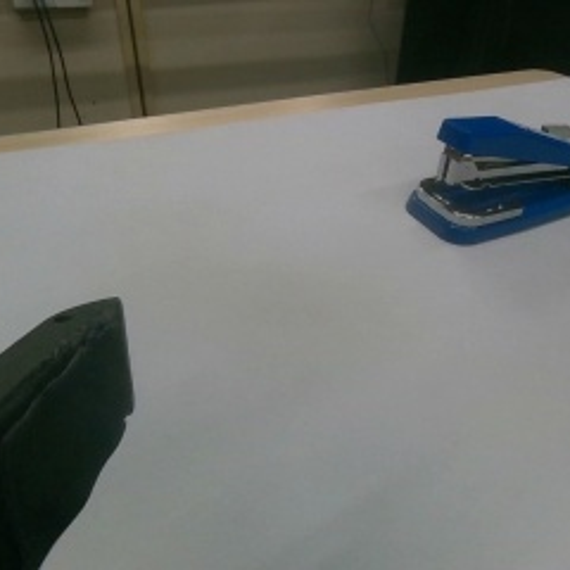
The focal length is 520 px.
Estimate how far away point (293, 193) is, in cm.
33.5
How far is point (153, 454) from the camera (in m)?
0.18
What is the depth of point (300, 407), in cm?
19.9
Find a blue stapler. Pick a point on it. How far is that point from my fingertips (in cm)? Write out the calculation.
Where the fingertips would meet: at (357, 319), depth ≈ 11.4 cm
Blue stapler: at (514, 181), depth ≈ 31.0 cm
Ahead = object depth − fingertip depth = 31.0 − 11.4 = 19.6 cm
Right of the fingertips ≈ 11.1 cm
Down from the fingertips ≈ -7.0 cm
Total distance = √(ahead² + right² + down²) = √(19.6² + 11.1² + (-7.0)²) = 23.6 cm
